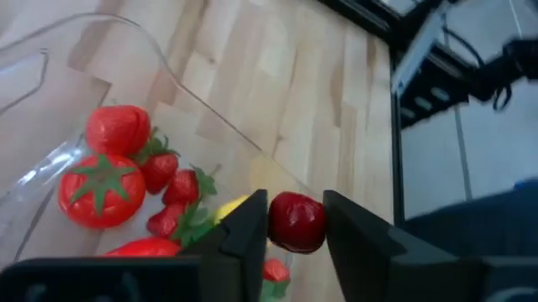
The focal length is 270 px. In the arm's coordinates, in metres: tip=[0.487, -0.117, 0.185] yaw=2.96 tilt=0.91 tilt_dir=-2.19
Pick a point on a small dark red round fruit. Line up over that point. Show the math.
Small dark red round fruit: pixel (296, 222)
Where the gripper would land: (296, 201)
Error right in the image ≈ -0.008 m
Error up in the image ≈ -0.012 m
Image right, in the arm's axes = (cos(yaw), sin(yaw)) = (cos(2.96), sin(2.96)) = (-0.984, 0.181)
Image up, in the arm's axes = (-sin(yaw), cos(yaw)) = (-0.181, -0.984)
Move = error right × image right + error up × image up = -0.008 × (-0.984, 0.181) + (-0.012) × (-0.181, -0.984) = (0.010, 0.010) m
Goal = tip + move = (0.487, -0.117) + (0.010, 0.010) = (0.497, -0.107) m
Distance to move = √(0.010² + 0.010²) = 0.014 m
Lined up already (within 0.02 m)? 0.014 < 0.02, so yes
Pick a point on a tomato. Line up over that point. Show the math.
Tomato: pixel (101, 195)
Where the gripper would land: (296, 201)
Error right in the image ≈ -0.077 m
Error up in the image ≈ 0.023 m
Image right, in the arm's axes = (cos(yaw), sin(yaw)) = (cos(2.96), sin(2.96)) = (-0.984, 0.181)
Image up, in the arm's axes = (-sin(yaw), cos(yaw)) = (-0.181, -0.984)
Move = error right × image right + error up × image up = -0.077 × (-0.984, 0.181) + 0.023 × (-0.181, -0.984) = (0.072, -0.037) m
Goal = tip + move = (0.487, -0.117) + (0.072, -0.037) = (0.559, -0.154) m
Distance to move = √(0.072² + (-0.037)²) = 0.081 m
Lined up already (within 0.02 m)? 0.081 ≥ 0.02, so no
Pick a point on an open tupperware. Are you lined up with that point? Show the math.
Open tupperware: pixel (168, 75)
Where the gripper would land: (296, 201)
Error right in the image ≈ -0.051 m
Error up in the image ≈ 0.168 m
Image right, in the arm's axes = (cos(yaw), sin(yaw)) = (cos(2.96), sin(2.96)) = (-0.984, 0.181)
Image up, in the arm's axes = (-sin(yaw), cos(yaw)) = (-0.181, -0.984)
Move = error right × image right + error up × image up = -0.051 × (-0.984, 0.181) + 0.168 × (-0.181, -0.984) = (0.020, -0.175) m
Goal = tip + move = (0.487, -0.117) + (0.020, -0.175) = (0.507, -0.292) m
Distance to move = √(0.020² + (-0.175)²) = 0.176 m
Lined up (within 0.02 m)? 0.176 ≥ 0.02, so no
